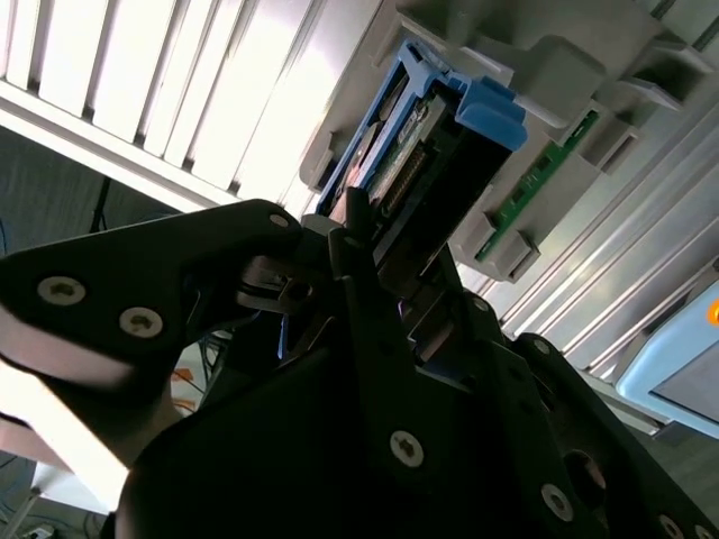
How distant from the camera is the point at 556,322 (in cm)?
43.1

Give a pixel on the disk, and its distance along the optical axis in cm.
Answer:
(407, 155), 13.5 cm

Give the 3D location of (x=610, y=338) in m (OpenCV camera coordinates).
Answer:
(0.252, 0.071, 0.441)

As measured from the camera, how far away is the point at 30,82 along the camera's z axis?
0.327 metres

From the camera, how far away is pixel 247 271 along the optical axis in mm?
105

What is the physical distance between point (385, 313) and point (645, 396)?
444 mm

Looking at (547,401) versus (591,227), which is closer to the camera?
(547,401)

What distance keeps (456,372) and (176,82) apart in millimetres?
309

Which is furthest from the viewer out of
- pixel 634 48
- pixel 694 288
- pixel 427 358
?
pixel 694 288

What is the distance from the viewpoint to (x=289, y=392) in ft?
0.243

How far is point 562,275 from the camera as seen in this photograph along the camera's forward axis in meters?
0.402

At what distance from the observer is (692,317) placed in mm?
372

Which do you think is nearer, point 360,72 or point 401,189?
point 401,189

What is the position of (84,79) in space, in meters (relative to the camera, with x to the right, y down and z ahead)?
(-0.201, -0.138, 0.322)

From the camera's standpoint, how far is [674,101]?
10.89 inches

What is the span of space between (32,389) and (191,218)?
4.4 cm

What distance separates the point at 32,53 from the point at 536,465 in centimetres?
40.1

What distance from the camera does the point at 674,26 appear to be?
29.8 centimetres
